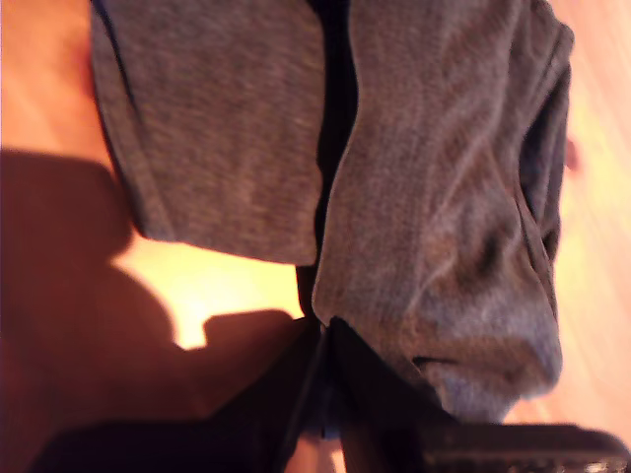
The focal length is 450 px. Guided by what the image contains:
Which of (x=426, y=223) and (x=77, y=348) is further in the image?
(x=426, y=223)

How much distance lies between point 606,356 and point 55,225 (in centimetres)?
23.1

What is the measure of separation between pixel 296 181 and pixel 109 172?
0.05m

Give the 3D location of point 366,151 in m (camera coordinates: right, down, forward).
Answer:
(0.014, -0.026, 0.138)

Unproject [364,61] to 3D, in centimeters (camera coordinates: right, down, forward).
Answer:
(1.3, -5.4, 14.0)

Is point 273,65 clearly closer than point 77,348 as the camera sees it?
No

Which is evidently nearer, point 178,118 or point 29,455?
point 29,455

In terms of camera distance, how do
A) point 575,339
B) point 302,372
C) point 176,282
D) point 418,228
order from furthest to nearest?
point 575,339 > point 418,228 > point 176,282 > point 302,372

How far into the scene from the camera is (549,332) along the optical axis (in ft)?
0.56

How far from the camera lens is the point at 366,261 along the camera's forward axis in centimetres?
13.5

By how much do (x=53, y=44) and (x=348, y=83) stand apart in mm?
82

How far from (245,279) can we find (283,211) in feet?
0.07

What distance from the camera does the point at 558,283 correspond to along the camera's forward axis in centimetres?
20.2

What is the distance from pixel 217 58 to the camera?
12.7 centimetres

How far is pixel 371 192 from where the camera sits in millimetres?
138

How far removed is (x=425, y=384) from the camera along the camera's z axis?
0.14 metres

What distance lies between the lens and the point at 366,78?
0.458 ft

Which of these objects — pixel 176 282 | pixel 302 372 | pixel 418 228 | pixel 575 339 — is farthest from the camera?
pixel 575 339

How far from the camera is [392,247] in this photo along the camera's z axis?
13.9 centimetres

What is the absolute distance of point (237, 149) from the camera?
5.01 inches

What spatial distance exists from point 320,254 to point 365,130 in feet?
0.14

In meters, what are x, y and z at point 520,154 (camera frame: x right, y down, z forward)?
(0.081, -0.034, 0.185)

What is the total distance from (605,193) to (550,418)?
11.8cm
